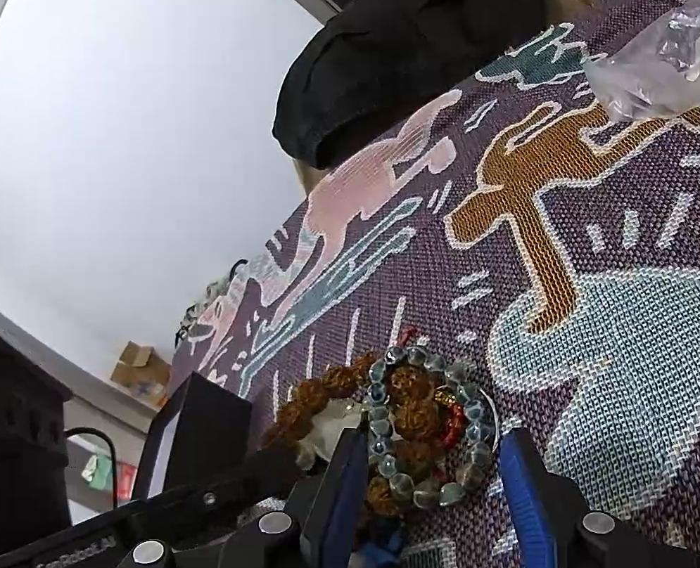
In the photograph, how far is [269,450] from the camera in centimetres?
16.9

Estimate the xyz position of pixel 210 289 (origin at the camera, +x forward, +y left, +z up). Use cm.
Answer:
(202.4, 67.6, -1.7)

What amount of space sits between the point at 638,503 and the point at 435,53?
57.2cm

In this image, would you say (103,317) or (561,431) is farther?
(103,317)

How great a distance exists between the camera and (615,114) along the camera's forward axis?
210 millimetres

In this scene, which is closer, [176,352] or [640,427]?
[640,427]

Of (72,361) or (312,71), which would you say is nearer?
(312,71)

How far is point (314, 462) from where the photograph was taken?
174 mm

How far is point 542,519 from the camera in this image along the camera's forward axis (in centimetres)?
7.1

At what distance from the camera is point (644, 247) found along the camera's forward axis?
0.487 ft

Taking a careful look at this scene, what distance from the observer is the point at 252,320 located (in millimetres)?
488

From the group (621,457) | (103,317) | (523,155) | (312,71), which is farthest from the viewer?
(103,317)

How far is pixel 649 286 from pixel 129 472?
160.20 inches

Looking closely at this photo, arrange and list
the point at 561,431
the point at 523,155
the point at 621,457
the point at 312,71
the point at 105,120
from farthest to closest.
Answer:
1. the point at 105,120
2. the point at 312,71
3. the point at 523,155
4. the point at 561,431
5. the point at 621,457

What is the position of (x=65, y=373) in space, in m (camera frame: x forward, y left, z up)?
(2.416, 1.945, -0.519)

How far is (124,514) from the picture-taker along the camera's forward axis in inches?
4.56

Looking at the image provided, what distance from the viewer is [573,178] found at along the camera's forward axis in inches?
8.27

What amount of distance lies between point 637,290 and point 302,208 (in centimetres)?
39.4

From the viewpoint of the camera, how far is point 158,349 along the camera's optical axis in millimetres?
2540

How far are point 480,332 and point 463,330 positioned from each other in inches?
0.45

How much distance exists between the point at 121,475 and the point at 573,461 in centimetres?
403.8

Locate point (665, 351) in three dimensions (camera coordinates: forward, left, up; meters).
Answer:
(0.117, -0.106, -0.021)

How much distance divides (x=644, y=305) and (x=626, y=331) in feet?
0.041
